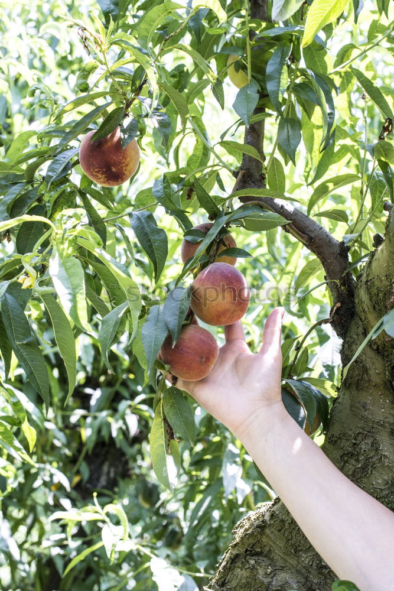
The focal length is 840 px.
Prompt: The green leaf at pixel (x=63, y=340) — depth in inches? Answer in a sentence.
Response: I'd estimate 35.1 inches.

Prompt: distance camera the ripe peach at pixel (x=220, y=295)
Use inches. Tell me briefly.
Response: About 39.3 inches.

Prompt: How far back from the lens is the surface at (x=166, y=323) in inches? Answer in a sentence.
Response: I'd say 35.7 inches.

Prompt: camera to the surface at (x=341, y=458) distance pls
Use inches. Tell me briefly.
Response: Around 39.4 inches.

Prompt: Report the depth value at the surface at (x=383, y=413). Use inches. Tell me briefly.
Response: About 39.4 inches.

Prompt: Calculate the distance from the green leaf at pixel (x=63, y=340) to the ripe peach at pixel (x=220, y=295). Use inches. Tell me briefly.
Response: roughly 8.1 inches

